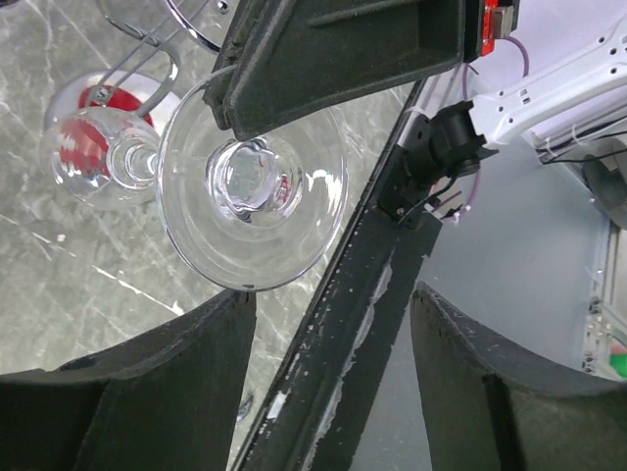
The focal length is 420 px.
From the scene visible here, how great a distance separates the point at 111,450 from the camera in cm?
6.4

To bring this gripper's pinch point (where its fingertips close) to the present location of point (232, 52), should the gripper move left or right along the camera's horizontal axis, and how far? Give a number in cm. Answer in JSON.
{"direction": "left", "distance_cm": 2.9}

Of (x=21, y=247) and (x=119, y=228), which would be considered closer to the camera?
(x=21, y=247)

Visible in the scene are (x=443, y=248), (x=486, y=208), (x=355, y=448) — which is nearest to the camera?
(x=355, y=448)

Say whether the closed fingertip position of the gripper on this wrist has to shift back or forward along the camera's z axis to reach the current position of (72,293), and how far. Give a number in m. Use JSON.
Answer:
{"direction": "forward", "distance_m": 0.263}

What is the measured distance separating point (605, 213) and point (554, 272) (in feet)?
0.890

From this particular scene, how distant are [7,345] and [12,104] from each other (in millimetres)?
229

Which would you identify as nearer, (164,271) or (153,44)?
(164,271)

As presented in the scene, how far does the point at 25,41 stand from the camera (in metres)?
0.454

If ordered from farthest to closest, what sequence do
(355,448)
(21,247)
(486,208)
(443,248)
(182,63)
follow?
(486,208)
(443,248)
(182,63)
(355,448)
(21,247)

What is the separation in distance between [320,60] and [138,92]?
435 mm

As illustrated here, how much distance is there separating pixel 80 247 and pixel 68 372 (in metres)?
0.396

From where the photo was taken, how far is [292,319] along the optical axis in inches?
19.74

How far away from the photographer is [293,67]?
0.118 meters

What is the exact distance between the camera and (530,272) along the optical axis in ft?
2.348

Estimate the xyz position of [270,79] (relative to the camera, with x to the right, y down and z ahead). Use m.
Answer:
(-0.011, -0.042, 0.115)

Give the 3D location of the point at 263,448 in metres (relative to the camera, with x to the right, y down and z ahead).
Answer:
(-0.052, 0.224, 0.448)

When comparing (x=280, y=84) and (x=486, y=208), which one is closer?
(x=280, y=84)

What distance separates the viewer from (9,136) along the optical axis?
42.4cm

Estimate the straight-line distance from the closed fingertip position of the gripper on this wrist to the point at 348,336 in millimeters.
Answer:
390

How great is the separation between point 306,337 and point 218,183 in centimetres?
40.2

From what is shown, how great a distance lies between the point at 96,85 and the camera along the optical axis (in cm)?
46.4

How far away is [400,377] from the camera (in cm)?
54.0

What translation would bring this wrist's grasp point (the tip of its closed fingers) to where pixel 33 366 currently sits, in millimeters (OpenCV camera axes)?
(-249, 95, 236)

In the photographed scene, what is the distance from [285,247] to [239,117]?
0.132 feet

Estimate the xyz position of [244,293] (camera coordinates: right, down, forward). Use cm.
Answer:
(-2.1, 1.8, 13.4)

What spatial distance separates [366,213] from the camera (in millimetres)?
584
